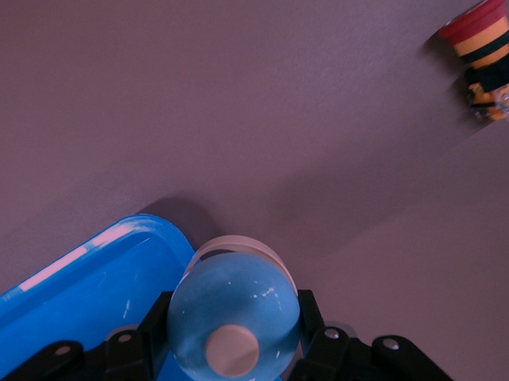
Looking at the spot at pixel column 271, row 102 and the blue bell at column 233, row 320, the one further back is the spot at pixel column 271, row 102.
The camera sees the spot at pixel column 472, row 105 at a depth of 9 inches.
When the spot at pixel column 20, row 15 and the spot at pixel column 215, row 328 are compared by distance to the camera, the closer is the spot at pixel column 215, row 328.
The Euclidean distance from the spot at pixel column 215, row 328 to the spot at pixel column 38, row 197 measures 9 inches.
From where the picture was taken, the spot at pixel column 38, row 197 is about 10 inches away.
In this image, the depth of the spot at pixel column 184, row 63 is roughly 9 inches.
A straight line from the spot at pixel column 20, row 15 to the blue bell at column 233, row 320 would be 11 inches long.
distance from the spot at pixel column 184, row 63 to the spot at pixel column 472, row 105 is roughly 9 inches
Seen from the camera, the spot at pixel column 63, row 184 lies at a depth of 10 inches.
